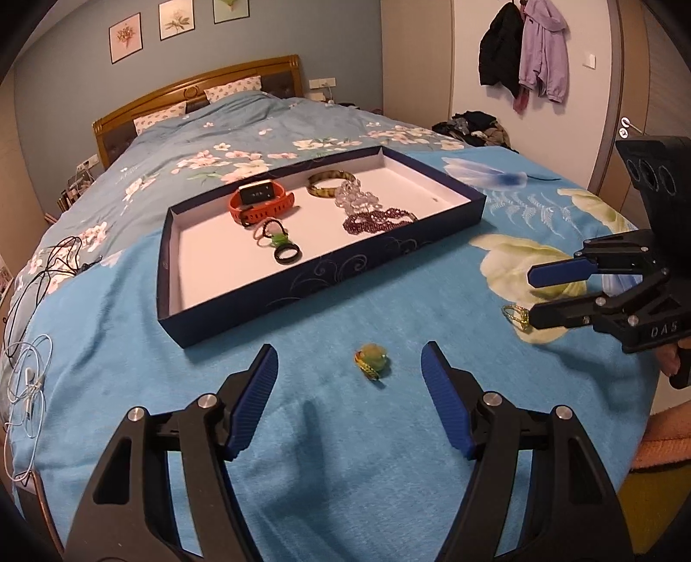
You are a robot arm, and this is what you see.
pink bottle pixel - Can't see any pink bottle.
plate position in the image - Plate not visible.
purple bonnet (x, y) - Can't see any purple bonnet.
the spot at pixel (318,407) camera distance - 13.1 cm.
